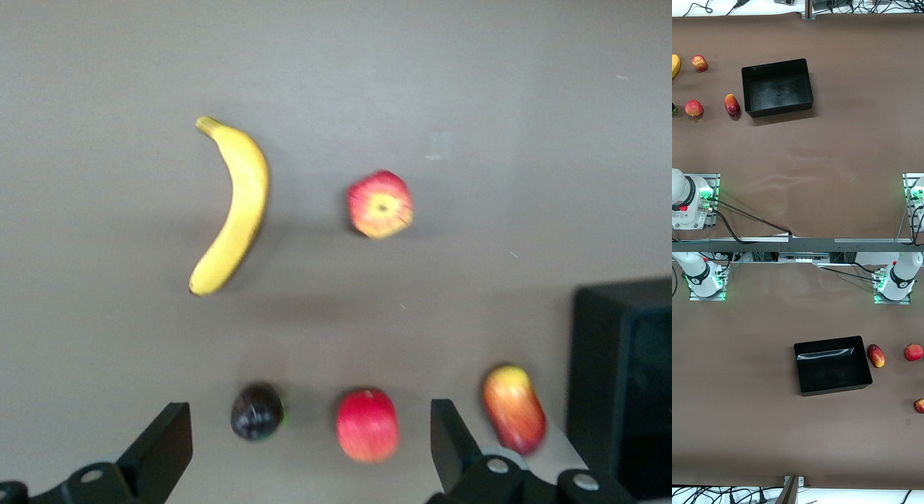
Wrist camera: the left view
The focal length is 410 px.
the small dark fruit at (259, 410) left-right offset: 3.2 inches to the left
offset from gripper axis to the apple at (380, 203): 2.0 inches to the right, then 3.6 inches up
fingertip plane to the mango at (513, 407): 11.9 inches
